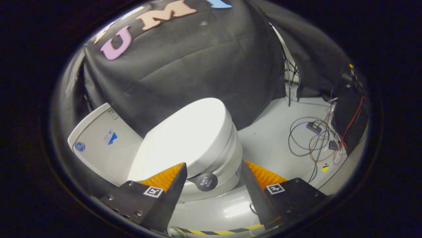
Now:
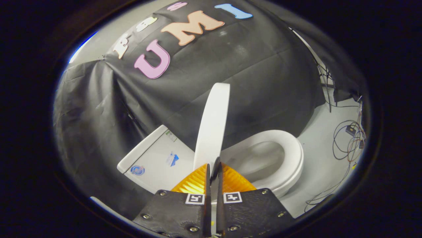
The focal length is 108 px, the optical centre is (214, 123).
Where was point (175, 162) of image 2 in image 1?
[112, 141]
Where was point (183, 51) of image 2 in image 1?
[144, 34]
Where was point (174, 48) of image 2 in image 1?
[139, 32]
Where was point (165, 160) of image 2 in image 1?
[103, 137]
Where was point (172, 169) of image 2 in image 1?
[109, 147]
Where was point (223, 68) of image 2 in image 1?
[174, 50]
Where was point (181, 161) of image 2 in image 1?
[119, 140]
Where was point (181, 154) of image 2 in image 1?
[120, 133]
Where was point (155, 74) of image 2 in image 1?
[114, 55]
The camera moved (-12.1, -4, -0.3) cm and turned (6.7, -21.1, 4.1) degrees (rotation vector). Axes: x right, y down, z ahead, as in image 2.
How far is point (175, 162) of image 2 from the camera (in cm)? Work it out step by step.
Same point in image 1: (112, 141)
Lens distortion: too large to triangulate
Depth ≈ 41.6 cm
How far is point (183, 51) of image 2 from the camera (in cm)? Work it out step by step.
Same point in image 1: (144, 34)
Lens distortion: too large to triangulate
Depth ≈ 53.2 cm
